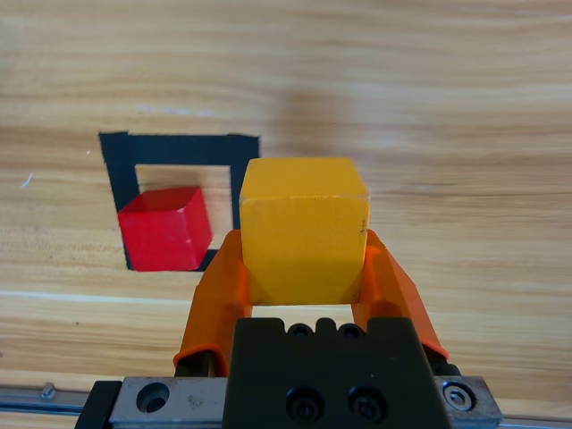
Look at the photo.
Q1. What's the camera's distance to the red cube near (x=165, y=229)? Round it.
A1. about 0.20 meters

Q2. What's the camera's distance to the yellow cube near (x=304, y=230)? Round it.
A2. about 0.11 meters

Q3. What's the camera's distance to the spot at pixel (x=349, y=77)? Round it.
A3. about 0.20 meters

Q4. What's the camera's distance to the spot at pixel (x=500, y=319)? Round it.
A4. about 0.27 meters

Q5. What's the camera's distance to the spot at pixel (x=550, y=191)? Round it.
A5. about 0.22 meters

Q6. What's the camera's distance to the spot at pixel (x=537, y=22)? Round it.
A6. about 0.18 meters

